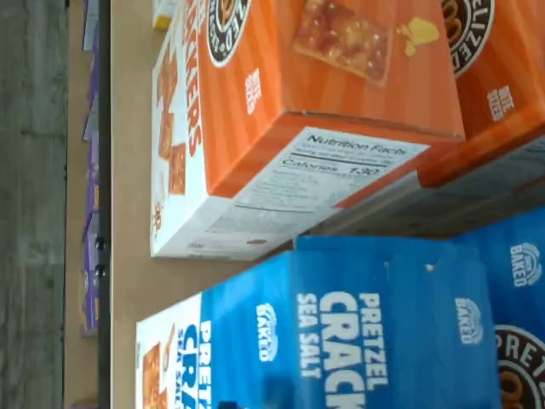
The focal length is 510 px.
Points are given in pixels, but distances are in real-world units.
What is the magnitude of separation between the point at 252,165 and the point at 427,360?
92mm

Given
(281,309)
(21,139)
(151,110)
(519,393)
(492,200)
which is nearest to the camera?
(281,309)

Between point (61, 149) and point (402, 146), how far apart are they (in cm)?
100.9

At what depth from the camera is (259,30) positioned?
0.171m

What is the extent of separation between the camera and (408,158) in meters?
0.191

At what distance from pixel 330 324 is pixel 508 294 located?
0.105 metres

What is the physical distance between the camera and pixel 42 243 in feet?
3.242

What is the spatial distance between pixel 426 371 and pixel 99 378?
0.278 m

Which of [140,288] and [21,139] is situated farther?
[21,139]

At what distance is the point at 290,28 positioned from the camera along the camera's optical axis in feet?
0.530

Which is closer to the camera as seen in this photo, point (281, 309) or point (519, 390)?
point (281, 309)

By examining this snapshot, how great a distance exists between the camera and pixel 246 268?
1.169ft

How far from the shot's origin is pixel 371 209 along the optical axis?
1.035 feet

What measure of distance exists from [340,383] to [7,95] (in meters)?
1.113

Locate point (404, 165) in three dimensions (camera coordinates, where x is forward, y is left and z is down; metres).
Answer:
(0.197, -0.048, -0.018)

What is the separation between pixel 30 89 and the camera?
1067 millimetres

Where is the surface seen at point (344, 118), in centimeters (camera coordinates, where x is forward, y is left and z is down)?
(15.9, -2.0, -3.0)

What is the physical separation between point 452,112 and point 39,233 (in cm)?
96.9

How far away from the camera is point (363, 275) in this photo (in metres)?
0.139

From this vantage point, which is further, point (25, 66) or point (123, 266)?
point (25, 66)

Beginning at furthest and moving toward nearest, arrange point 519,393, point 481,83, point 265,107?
point 481,83 → point 519,393 → point 265,107

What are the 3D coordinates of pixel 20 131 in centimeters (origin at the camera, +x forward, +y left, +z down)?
(103.3, 51.9, -16.4)

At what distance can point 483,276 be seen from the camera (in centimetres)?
15.9
